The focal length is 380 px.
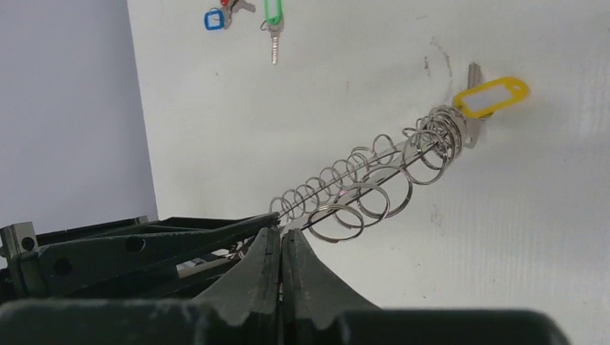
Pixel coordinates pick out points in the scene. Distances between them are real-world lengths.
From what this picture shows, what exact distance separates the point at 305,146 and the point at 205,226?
0.19 meters

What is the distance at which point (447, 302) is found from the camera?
30.6 cm

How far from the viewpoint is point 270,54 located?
421 millimetres

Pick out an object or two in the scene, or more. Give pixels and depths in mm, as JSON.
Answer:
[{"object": "yellow key", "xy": [489, 95], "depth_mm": 259}]

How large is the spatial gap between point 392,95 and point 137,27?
557 mm

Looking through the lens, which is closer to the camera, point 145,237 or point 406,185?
point 145,237

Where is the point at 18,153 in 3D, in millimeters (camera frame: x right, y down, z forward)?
(-504, -33, 628)

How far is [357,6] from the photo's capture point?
330 millimetres

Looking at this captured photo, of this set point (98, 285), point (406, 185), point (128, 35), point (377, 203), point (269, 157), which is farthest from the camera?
point (128, 35)

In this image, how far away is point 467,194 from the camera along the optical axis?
282 millimetres

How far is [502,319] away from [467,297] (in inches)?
11.62

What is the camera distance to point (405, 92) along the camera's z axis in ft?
1.01

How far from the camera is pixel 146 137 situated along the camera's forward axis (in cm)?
76.4

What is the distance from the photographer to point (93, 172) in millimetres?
705

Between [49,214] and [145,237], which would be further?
[49,214]

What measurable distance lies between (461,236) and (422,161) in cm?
6.4

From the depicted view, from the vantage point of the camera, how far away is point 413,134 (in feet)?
0.95

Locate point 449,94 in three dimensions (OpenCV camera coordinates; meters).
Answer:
(0.105, -0.057, 0.282)
